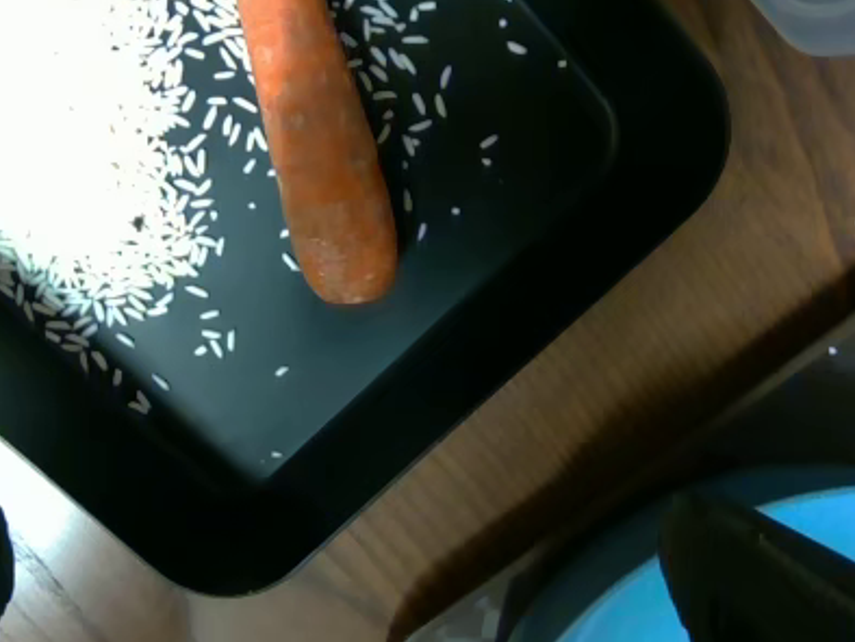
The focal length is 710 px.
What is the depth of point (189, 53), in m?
0.19
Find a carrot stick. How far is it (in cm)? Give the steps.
Position in the image: (322, 148)
Edge pixels: (259, 103), (349, 80)
Span in pixels = √((349 − 259)² + (103 − 80)²) = 93 px
Physical span ≈ 2.4 cm
Distance = focal length × physical span ÷ span in pixels = 710 × 2.4 ÷ 93 = 18.3 cm
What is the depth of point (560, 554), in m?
0.23
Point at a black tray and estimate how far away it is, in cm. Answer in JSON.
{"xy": [226, 508], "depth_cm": 21.9}
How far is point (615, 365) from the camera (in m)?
0.22
